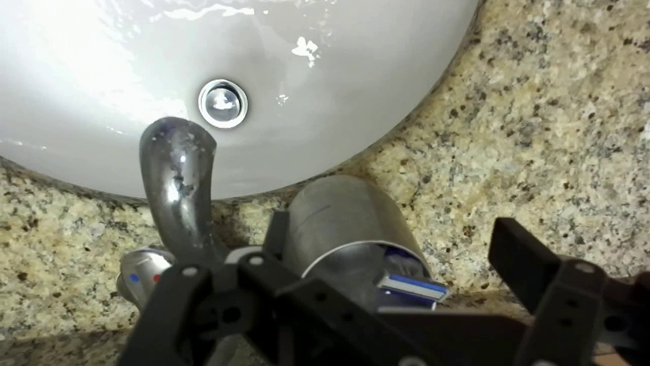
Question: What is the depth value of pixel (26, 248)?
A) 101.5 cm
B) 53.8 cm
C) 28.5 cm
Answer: C

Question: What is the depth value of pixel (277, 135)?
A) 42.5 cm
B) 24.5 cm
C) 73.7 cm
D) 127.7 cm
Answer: A

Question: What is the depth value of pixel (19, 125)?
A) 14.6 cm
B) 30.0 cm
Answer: B

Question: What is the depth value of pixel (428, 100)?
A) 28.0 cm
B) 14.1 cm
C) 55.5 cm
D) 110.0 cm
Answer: A

